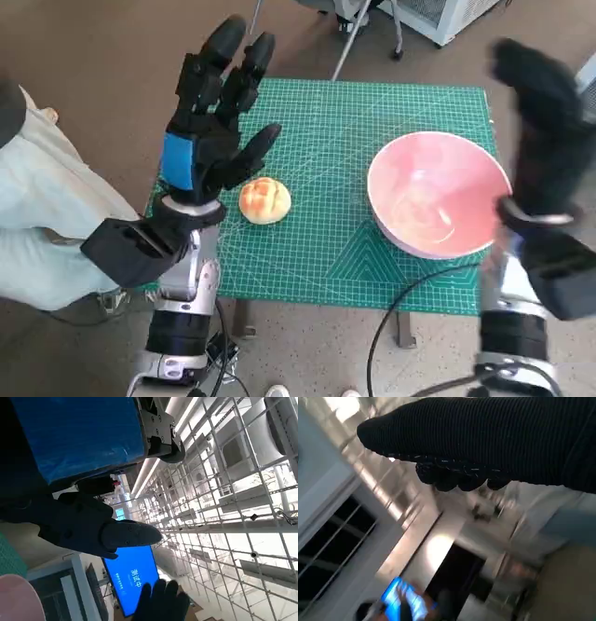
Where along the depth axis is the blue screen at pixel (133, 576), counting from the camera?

Depth: 127.2 cm.

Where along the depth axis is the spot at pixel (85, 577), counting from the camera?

Depth: 104.2 cm.

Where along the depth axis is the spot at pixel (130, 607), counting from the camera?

Depth: 125.6 cm.

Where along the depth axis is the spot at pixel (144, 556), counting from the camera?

Depth: 130.2 cm.

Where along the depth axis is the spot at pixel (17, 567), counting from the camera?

Depth: 49.1 cm.

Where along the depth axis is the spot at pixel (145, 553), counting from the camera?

Depth: 130.7 cm.

